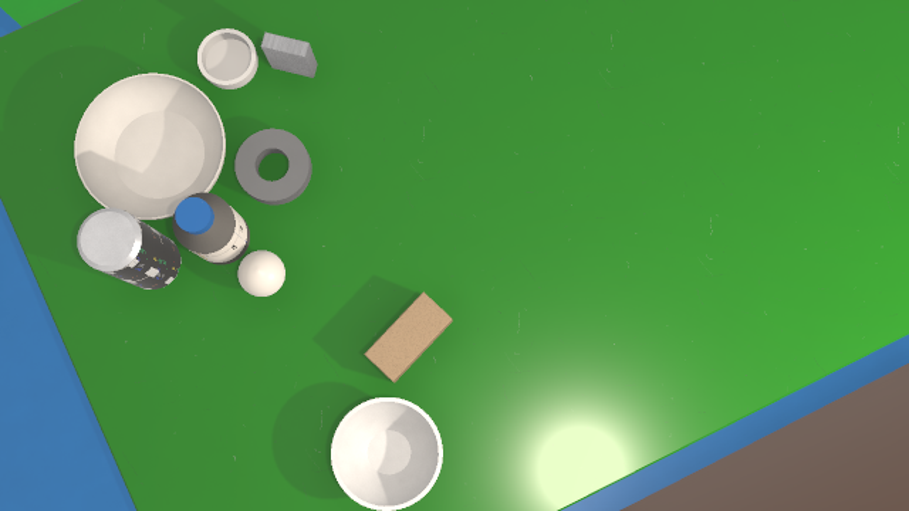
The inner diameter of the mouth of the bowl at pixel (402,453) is 9.1 centimetres.
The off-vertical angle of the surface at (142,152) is 90°.
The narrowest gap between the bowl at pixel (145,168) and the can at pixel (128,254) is 0.7 centimetres.
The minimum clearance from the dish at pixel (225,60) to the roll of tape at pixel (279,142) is 5.3 centimetres.
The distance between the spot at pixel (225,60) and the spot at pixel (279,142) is 10.4 centimetres.
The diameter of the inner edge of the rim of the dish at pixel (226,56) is 4.8 centimetres.
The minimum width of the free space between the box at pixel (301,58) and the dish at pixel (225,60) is 1.3 centimetres.
